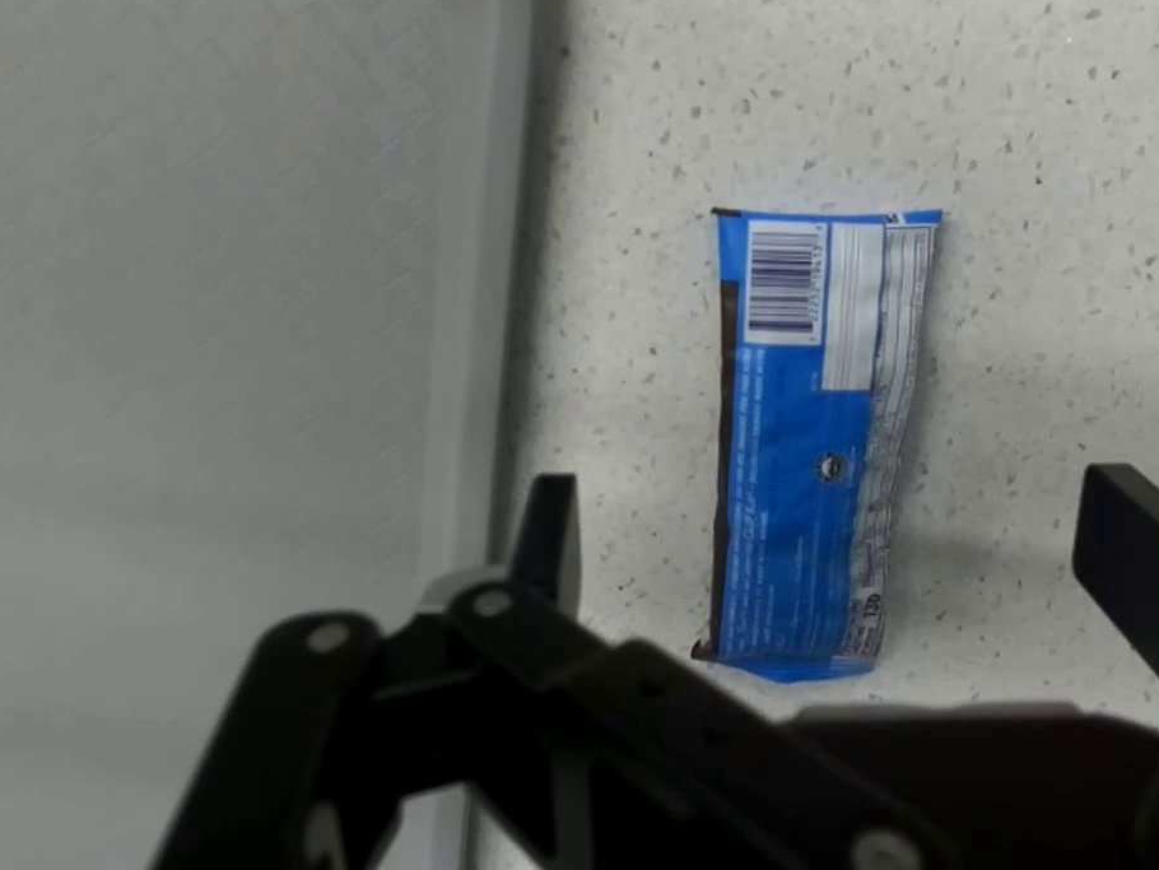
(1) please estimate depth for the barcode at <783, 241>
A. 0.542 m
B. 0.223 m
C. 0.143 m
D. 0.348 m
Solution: B. 0.223 m
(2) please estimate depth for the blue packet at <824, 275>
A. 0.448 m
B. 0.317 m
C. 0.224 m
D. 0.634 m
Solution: C. 0.224 m
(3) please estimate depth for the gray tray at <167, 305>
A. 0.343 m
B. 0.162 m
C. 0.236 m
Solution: C. 0.236 m
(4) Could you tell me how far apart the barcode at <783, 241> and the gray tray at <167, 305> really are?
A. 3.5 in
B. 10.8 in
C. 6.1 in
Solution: C. 6.1 in
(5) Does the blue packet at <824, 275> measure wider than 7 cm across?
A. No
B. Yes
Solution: A. No
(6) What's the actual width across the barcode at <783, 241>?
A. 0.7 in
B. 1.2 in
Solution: A. 0.7 in
